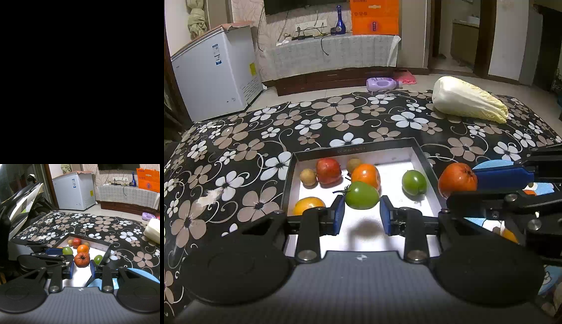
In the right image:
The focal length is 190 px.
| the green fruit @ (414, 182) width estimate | 3.2 cm |
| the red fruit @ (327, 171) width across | 3.2 cm |
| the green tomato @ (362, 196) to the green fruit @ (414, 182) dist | 8.9 cm |
